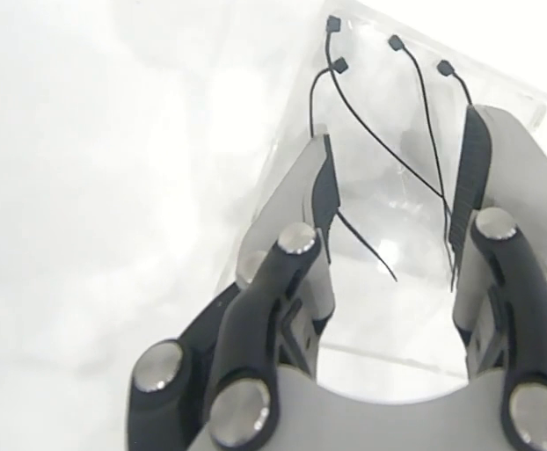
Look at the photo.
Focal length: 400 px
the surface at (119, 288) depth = 175 mm.
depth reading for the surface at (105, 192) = 155 mm.
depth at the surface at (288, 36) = 119 mm.
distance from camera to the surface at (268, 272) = 88 mm.
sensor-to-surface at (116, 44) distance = 128 mm.
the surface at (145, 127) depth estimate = 141 mm.
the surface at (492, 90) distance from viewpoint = 117 mm.
